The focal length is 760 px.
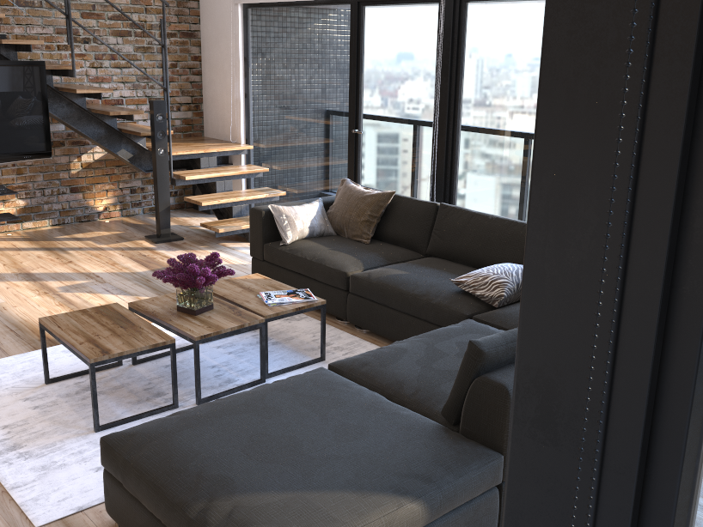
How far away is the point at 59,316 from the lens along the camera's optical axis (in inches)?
149

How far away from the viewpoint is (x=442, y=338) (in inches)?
138

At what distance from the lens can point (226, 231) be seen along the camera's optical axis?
6.41 m

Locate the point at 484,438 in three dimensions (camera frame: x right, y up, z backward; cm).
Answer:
(46, -61, -265)

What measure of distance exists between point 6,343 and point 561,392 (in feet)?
14.0

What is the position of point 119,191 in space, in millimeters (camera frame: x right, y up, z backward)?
(-2269, 703, -7512)

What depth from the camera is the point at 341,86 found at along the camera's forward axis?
6.33m

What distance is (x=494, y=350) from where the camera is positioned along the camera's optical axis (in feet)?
8.69

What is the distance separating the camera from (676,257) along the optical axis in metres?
0.61

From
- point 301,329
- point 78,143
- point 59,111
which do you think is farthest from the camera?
point 78,143

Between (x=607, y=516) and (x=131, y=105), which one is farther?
(x=131, y=105)

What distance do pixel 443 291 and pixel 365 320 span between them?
572 mm

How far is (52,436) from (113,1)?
13.2ft

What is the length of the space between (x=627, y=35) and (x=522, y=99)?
4.62 meters

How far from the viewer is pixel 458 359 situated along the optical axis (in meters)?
3.28

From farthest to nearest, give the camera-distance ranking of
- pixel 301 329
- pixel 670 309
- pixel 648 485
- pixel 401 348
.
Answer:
pixel 301 329
pixel 401 348
pixel 648 485
pixel 670 309

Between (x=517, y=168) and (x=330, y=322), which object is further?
(x=517, y=168)

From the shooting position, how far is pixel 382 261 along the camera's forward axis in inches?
193

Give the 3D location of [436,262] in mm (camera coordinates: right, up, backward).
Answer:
(537, 8, -4822)

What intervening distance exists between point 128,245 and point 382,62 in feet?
8.62

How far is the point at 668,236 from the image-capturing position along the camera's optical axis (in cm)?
59

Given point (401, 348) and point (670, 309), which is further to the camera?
point (401, 348)

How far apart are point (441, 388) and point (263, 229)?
2.55 meters
